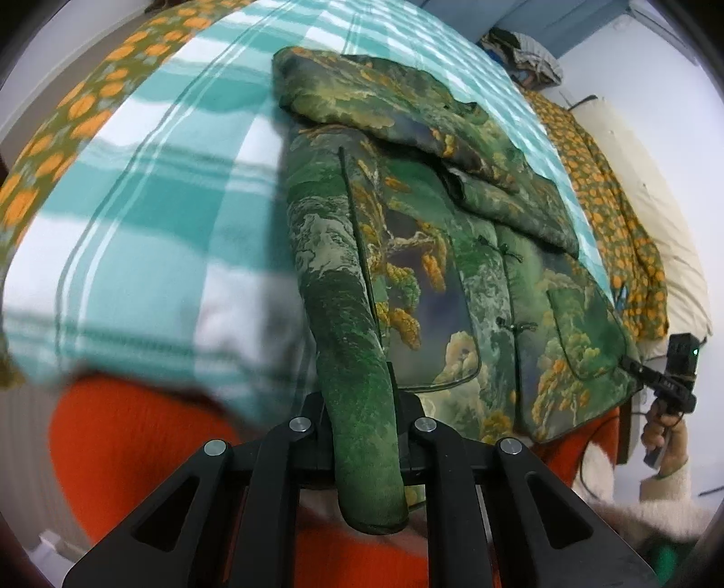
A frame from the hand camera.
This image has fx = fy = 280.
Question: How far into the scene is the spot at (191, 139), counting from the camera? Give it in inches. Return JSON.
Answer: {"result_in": 7.8}

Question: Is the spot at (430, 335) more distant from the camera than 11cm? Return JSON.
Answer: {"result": true}

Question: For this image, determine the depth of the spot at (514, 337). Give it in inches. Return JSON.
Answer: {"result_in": 9.7}

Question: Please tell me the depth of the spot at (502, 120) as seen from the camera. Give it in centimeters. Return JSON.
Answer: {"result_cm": 63.4}

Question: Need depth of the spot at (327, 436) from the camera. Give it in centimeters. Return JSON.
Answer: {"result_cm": 8.0}

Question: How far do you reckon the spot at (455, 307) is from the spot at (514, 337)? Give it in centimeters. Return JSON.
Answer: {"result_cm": 8.7}

